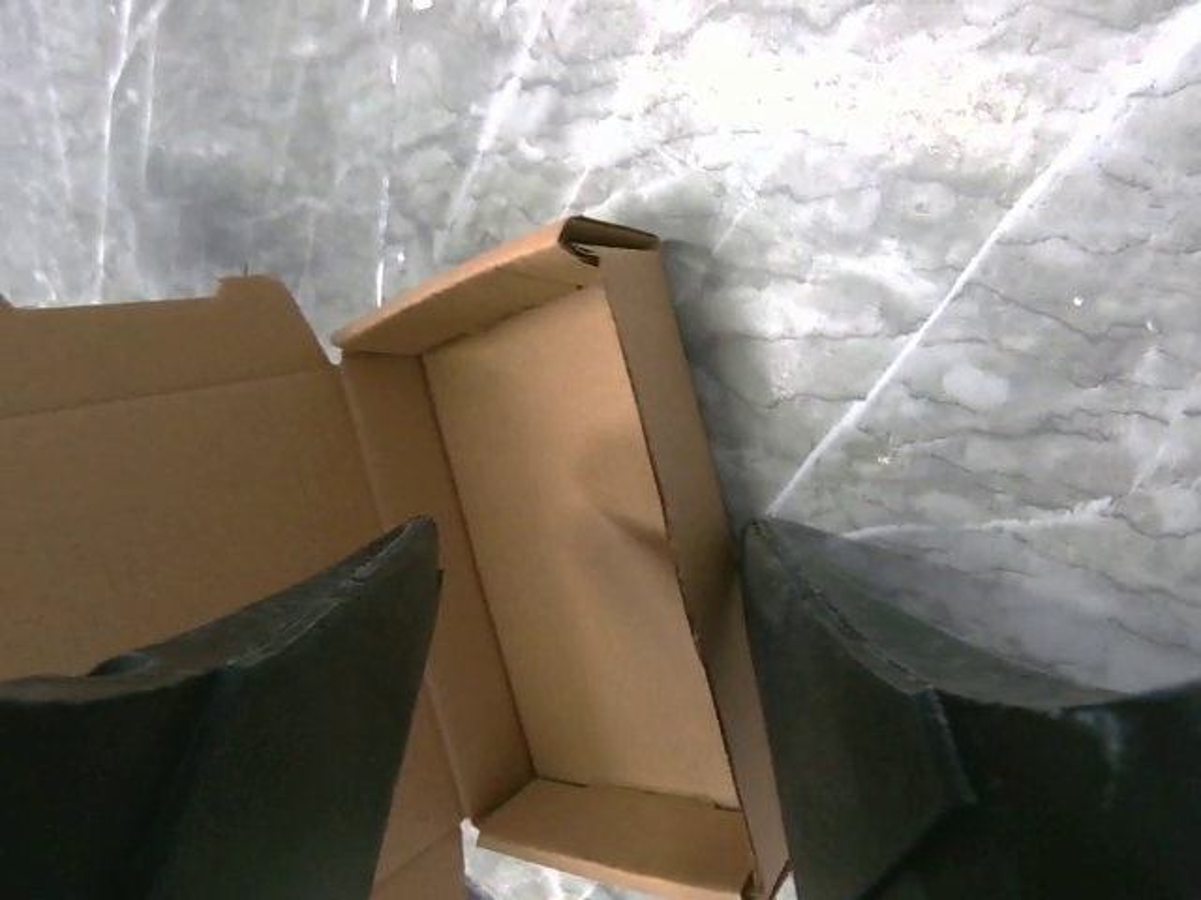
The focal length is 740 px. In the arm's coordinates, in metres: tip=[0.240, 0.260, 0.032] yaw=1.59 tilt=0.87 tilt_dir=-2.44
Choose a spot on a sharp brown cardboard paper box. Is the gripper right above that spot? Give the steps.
Sharp brown cardboard paper box: at (190, 445)
Going straight down, the gripper lands at: (639, 514)
Error right in the image ≈ -0.069 m
Error up in the image ≈ 0.018 m
Image right, in the arm's axes = (cos(yaw), sin(yaw)) = (cos(1.59), sin(1.59)) = (-0.019, 1.000)
Image up, in the arm's axes = (-sin(yaw), cos(yaw)) = (-1.000, -0.019)
Move = error right × image right + error up × image up = -0.069 × (-0.019, 1.000) + 0.018 × (-1.000, -0.019) = (-0.017, -0.069) m
Target = tip + move = (0.240, 0.260) + (-0.017, -0.069) = (0.223, 0.191) m
Length of the move = √((-0.017)² + (-0.069)²) = 0.071 m
Lined up (within 0.02 m)? 0.071 ≥ 0.02, so no
